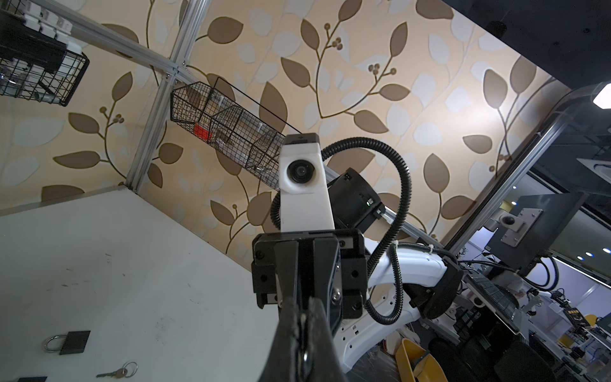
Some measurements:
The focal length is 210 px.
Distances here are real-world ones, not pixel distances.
The Euclidean distance from pixel x=497, y=137 to pixel x=405, y=153 measures 25.2 cm.
Between pixel x=361, y=334 and pixel x=217, y=350, the distance is 31.6 cm.
The Euclidean distance from pixel x=74, y=359 to pixel x=354, y=320 measures 49.0 cm.
Pixel x=405, y=153 lies at roughly 65.2 cm from the camera.
The depth of pixel x=104, y=213 is 59.6 cm.
The estimated depth of pixel x=74, y=359 from the camera is 34.4 cm.
Judging by eye, pixel x=361, y=334 is 43.1 cm from the camera.
Pixel x=497, y=137 lies at roughly 61.2 cm from the camera.
